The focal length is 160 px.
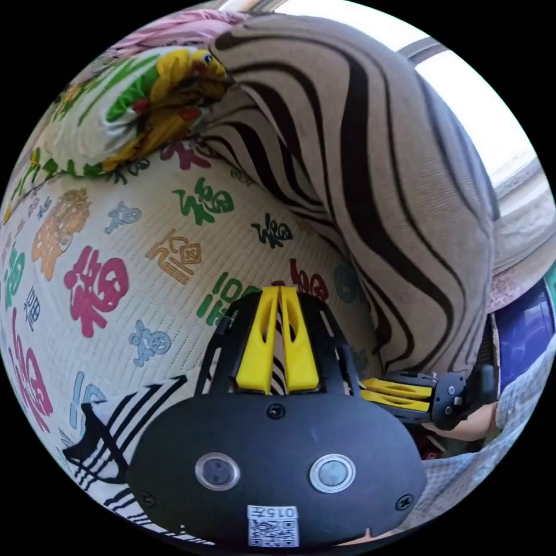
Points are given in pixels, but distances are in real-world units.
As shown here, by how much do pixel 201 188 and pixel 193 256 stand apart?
0.614ft

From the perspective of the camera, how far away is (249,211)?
371mm

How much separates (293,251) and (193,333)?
0.947 feet

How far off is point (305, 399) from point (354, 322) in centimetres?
43.1

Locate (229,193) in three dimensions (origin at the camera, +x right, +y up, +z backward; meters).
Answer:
(-0.128, 0.225, -0.358)

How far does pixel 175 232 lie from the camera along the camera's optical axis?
10.56 inches

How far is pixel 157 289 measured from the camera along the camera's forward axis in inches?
8.93

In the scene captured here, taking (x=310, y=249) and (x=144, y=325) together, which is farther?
(x=310, y=249)

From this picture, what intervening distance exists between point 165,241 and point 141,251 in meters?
0.049

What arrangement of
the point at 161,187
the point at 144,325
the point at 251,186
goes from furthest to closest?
the point at 251,186, the point at 161,187, the point at 144,325

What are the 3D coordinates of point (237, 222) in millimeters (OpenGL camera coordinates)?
(-96, 140, -345)

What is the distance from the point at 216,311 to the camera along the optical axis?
0.266m

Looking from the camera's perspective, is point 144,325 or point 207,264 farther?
point 207,264

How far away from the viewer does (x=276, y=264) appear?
0.360m

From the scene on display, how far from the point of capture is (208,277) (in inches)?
10.93

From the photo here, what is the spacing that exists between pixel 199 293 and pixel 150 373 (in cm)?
15.8

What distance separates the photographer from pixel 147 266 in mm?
227

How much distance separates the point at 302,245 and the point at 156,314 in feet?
1.184

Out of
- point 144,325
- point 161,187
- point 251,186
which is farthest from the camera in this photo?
point 251,186

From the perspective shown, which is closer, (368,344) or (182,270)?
(182,270)

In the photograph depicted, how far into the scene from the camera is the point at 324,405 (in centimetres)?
4.7

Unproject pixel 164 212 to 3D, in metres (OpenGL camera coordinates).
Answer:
(-0.241, 0.149, -0.268)

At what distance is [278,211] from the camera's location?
41.9cm
